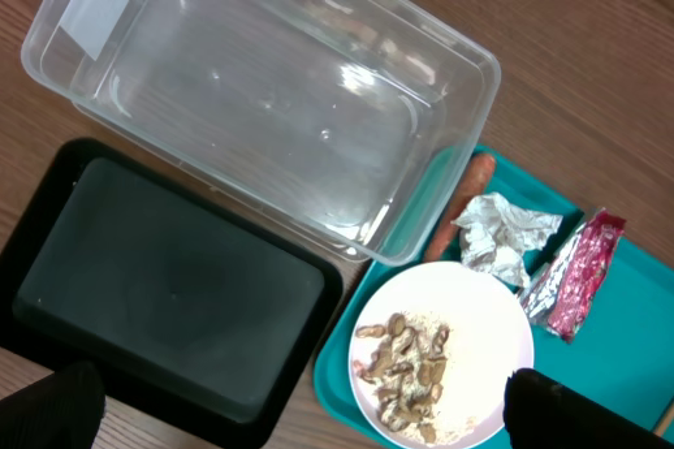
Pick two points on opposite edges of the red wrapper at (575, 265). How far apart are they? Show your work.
Actual size ≈ 12.4 cm
Opposite edges: (542, 325), (605, 211)
Size in the image = √((605 - 542)² + (325 - 211)²) = 130 px
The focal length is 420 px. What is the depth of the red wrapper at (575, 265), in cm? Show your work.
Distance from the camera = focal length · actual size / size in the image = 420 · 12.4 / 130 = 40.1 cm
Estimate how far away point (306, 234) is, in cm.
40.9
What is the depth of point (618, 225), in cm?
39.6
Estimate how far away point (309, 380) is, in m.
0.40
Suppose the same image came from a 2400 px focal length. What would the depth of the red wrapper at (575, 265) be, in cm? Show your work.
Distance from the camera = focal length · actual size / size in the image = 2400 · 12.4 / 130 = 228.9 cm
